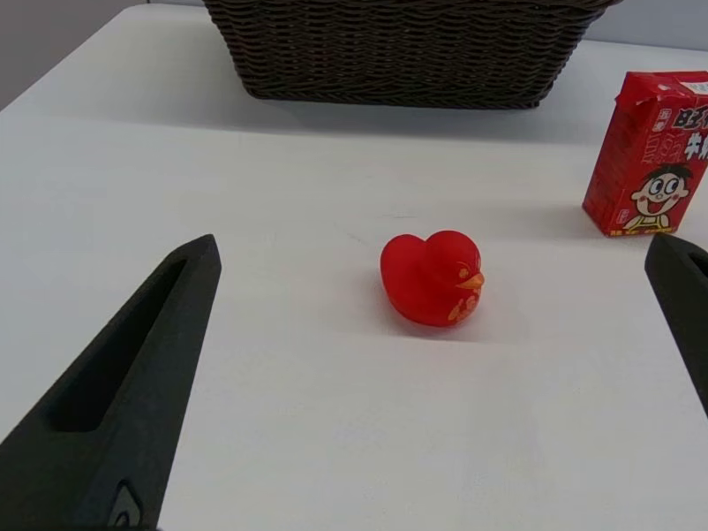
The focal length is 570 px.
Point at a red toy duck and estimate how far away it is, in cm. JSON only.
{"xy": [430, 269], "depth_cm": 24.5}
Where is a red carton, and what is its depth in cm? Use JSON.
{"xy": [674, 111], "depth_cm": 27.8}
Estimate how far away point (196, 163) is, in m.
0.354
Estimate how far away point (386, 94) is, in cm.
42.3
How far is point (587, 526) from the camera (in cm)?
19.5
